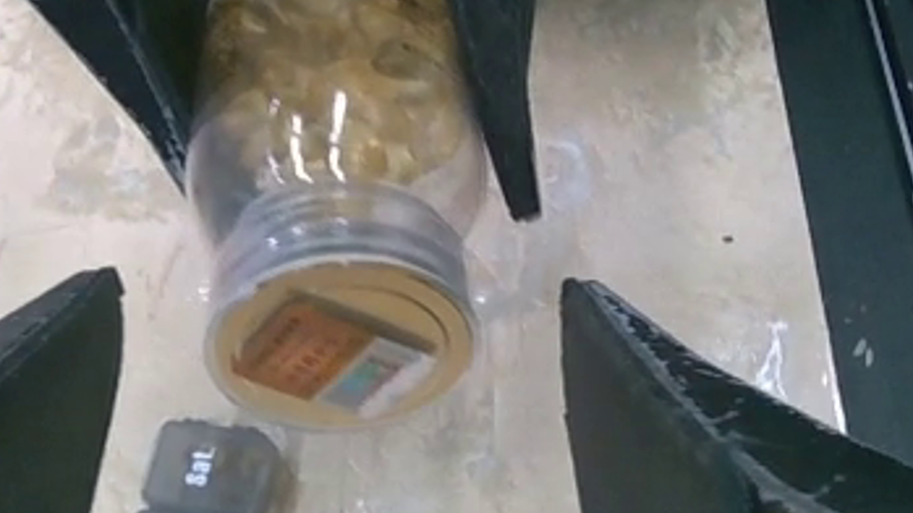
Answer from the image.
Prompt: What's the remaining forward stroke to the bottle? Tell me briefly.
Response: 19 mm.

